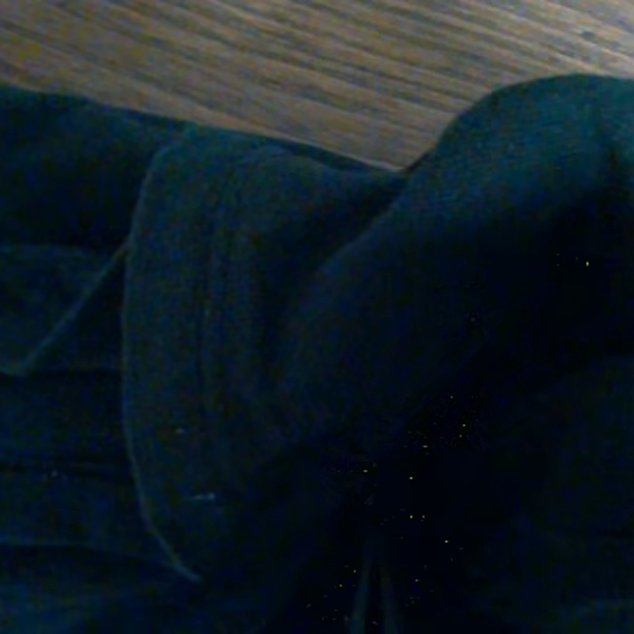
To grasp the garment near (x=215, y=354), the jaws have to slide left.
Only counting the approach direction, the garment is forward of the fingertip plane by 0.8 centimetres.
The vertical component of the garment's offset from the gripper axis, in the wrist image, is 2.8 centimetres up.
